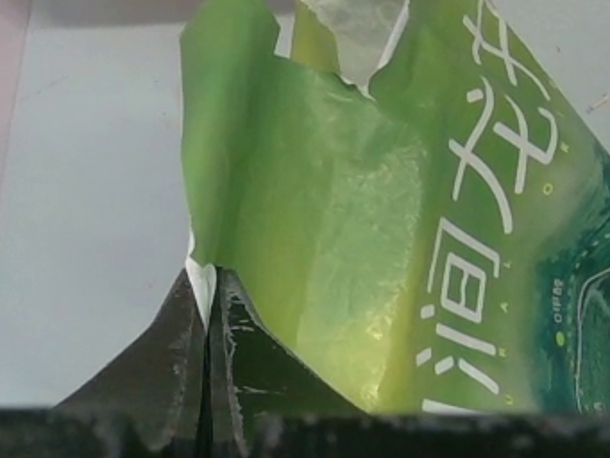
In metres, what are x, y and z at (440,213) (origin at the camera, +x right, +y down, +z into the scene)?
(0.037, -0.004, 0.197)

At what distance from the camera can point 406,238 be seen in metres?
0.188

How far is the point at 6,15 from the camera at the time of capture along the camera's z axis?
1.966ft

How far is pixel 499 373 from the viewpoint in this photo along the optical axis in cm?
21.9

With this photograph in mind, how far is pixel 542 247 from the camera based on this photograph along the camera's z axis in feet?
0.774

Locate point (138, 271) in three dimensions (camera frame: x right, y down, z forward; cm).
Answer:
(-12.7, 3.2, 52.5)

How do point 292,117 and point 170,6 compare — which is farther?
point 170,6

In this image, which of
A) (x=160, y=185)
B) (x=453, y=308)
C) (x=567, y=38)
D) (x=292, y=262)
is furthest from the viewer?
(x=160, y=185)

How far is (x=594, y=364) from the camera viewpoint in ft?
0.869

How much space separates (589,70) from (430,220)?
225mm

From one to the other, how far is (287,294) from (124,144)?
0.405m

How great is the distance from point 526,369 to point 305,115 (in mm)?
110

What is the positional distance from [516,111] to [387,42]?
0.185 ft

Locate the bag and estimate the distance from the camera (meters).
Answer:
(444, 233), 0.198 meters

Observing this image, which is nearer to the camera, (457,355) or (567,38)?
(457,355)

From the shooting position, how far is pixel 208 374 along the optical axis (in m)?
0.091

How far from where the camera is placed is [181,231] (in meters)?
0.508

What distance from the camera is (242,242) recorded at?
16.6cm
